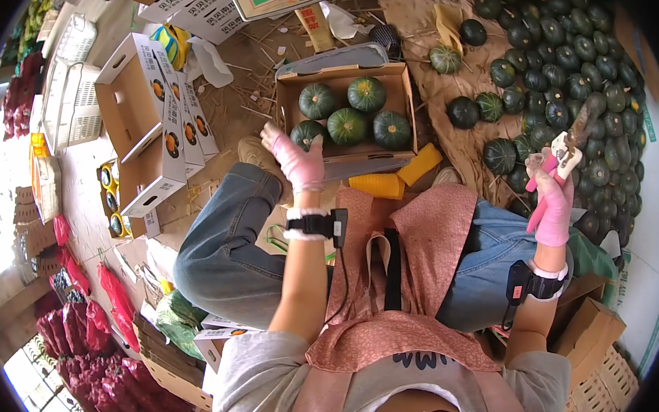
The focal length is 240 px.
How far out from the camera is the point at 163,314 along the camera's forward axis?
0.824m

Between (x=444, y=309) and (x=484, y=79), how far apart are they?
2.093 ft

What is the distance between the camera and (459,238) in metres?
0.441

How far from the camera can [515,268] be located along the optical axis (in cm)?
24.8

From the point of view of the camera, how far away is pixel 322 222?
0.402 metres

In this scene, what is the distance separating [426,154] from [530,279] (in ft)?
1.487

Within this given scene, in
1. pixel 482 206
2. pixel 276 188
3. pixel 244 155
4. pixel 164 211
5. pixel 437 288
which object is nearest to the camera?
pixel 437 288

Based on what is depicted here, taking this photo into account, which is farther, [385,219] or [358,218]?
[385,219]

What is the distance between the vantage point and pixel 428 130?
610 mm

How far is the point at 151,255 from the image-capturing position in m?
0.885

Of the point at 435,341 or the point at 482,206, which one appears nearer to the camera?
the point at 435,341

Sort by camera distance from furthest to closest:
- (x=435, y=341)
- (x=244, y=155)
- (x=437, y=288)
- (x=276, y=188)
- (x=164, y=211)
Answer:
(x=164, y=211) → (x=244, y=155) → (x=276, y=188) → (x=437, y=288) → (x=435, y=341)

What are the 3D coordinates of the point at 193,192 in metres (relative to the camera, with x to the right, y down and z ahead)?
(-0.509, -0.052, 0.775)

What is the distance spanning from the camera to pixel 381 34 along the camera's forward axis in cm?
50.5

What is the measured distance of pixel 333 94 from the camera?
0.514 metres

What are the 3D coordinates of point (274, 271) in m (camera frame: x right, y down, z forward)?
(-0.100, 0.119, 0.408)

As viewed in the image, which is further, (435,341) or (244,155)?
(244,155)

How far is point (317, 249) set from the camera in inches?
15.25

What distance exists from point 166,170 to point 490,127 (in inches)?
35.27

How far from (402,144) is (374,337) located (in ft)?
1.321

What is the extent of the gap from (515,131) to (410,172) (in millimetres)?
389

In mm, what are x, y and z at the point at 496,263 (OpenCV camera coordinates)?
(299, 102, 333)

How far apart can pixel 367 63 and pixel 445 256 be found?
1.545 feet
